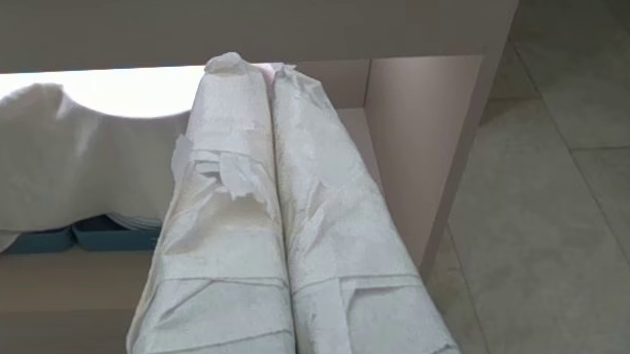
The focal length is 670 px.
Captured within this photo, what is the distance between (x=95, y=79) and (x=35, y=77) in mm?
70

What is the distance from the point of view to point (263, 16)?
506mm

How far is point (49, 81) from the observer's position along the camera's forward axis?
70.6 centimetres

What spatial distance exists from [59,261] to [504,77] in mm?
1202

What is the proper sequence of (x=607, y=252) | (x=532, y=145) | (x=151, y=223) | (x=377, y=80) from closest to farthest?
1. (x=151, y=223)
2. (x=377, y=80)
3. (x=607, y=252)
4. (x=532, y=145)

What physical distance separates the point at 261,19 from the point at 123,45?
110mm

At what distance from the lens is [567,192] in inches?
58.61

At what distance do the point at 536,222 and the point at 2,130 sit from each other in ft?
3.524

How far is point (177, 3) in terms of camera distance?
0.485 meters

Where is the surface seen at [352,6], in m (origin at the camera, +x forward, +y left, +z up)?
(0.512, -0.026, 0.129)

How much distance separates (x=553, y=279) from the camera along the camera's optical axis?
53.26 inches

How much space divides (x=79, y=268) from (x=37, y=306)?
0.232 ft

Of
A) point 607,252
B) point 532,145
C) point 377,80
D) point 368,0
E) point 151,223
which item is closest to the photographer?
point 368,0

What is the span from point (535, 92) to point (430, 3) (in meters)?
1.237

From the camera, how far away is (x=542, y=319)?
130.0 cm

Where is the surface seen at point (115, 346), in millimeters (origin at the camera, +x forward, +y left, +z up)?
(876, 266, -225)

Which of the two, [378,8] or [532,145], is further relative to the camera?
[532,145]

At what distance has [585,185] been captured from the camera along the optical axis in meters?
1.507

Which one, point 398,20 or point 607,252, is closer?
point 398,20

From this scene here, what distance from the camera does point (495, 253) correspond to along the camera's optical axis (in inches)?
54.07

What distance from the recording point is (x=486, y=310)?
129.3 centimetres

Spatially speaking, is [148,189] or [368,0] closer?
[368,0]

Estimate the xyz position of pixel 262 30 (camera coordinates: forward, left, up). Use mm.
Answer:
(517, 42, 113)
